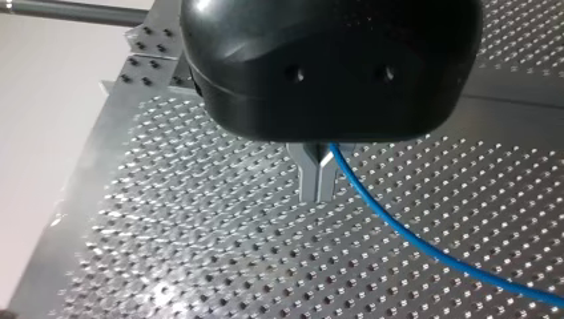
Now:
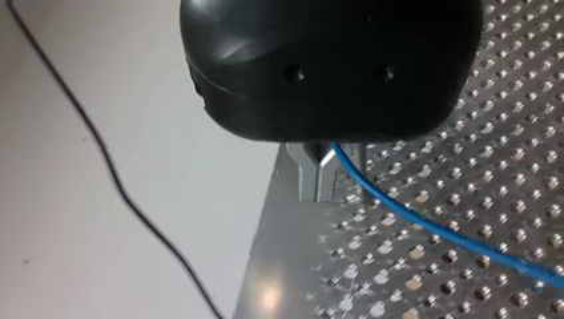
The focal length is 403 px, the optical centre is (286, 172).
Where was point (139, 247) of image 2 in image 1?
out of view
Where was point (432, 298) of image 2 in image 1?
out of view
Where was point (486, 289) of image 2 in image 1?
out of view
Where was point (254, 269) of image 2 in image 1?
out of view
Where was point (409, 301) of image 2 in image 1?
out of view
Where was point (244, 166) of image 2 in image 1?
out of view
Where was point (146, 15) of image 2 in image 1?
out of view
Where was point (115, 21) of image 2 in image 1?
out of view
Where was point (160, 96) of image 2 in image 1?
out of view
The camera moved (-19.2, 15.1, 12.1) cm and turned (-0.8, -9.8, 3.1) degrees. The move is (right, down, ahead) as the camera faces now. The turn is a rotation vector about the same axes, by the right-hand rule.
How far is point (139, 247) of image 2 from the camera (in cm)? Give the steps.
Match in image 1: out of view, so can't triangulate
Estimated depth ≈ 33.1 cm
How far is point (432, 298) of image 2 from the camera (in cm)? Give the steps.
Match in image 1: out of view, so can't triangulate
Estimated depth ≈ 25.2 cm
